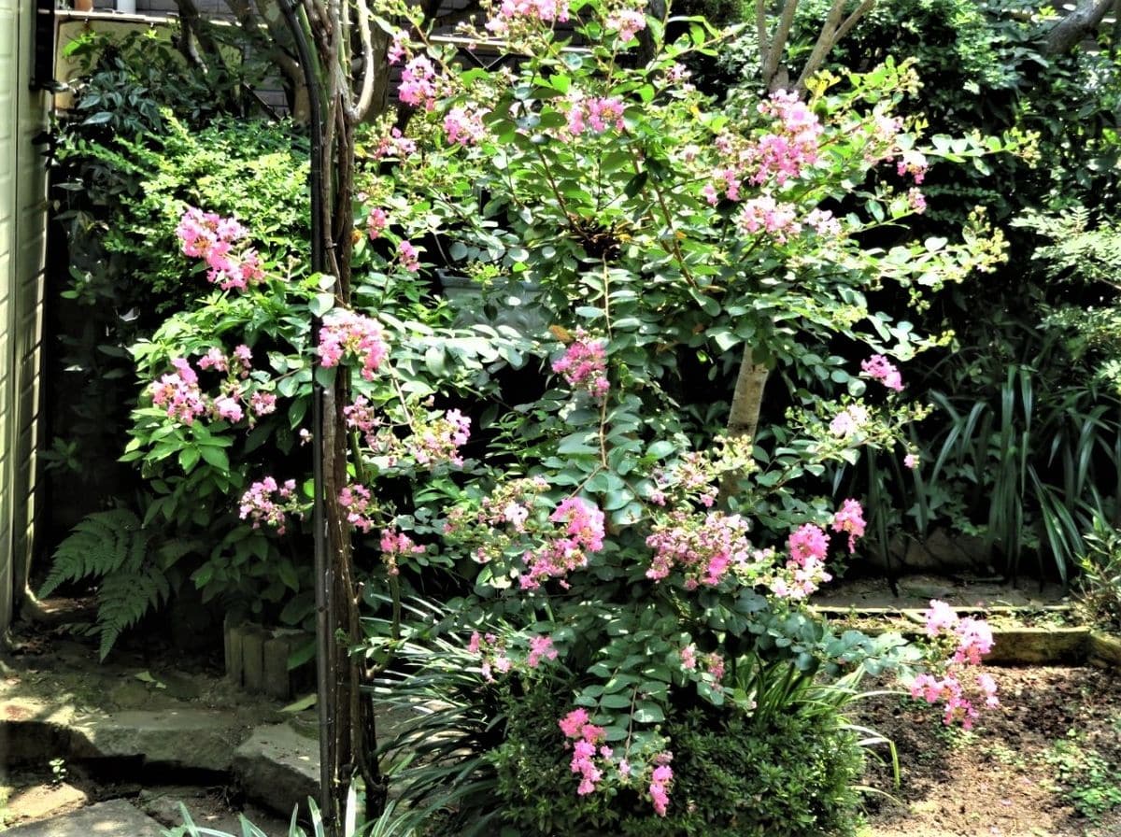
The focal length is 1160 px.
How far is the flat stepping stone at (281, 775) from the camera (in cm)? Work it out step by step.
Edges: (285, 722), (285, 817)
Real span ≈ 27.1 cm
Apparent span = 817 − 722 = 95 px
Distance = focal length × real span / apparent span = 1160 × 27.1 / 95 = 330.9 cm
